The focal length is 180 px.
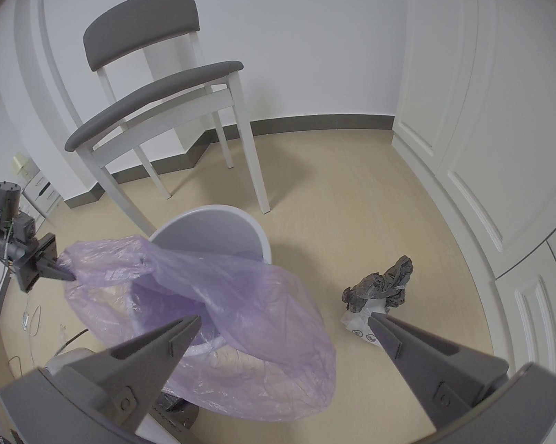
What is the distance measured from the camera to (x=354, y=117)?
0.907 m

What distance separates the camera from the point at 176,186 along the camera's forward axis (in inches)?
31.68

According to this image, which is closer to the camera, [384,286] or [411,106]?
[384,286]

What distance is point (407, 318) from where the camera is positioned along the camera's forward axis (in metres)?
0.325

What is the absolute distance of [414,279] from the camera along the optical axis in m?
0.380

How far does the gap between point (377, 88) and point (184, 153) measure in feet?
3.581

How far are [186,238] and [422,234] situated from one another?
639 mm

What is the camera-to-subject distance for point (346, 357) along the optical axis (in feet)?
0.986

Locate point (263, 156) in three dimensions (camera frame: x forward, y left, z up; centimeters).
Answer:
(84.9, 7.0, 32.1)

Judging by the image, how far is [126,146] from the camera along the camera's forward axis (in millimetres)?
271

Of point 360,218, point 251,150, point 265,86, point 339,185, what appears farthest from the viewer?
point 265,86

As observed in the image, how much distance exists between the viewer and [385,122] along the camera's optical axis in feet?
2.930

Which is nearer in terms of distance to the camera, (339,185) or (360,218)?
(360,218)

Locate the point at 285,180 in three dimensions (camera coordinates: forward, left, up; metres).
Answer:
(0.700, -0.028, 0.165)

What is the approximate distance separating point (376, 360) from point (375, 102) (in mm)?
1165

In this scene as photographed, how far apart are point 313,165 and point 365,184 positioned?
23.4 cm

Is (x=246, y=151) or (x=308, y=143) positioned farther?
(x=308, y=143)

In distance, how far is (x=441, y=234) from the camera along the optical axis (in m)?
0.445

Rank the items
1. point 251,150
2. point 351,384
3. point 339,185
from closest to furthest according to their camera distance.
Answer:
1. point 351,384
2. point 251,150
3. point 339,185

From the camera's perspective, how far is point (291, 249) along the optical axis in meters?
0.496

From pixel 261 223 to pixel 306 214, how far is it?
149 millimetres

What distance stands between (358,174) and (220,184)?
1.904 ft

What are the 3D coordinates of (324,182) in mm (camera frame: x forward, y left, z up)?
(665, -178, 153)
